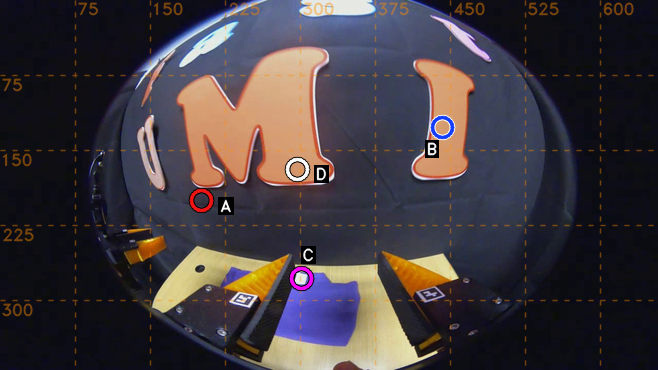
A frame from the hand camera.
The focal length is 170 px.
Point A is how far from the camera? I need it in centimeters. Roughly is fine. around 38 centimetres
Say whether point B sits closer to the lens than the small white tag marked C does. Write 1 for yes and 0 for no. 1
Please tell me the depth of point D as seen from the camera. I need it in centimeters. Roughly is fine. around 32 centimetres
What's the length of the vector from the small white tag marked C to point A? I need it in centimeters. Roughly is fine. around 42 centimetres
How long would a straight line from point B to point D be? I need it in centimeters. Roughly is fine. around 33 centimetres
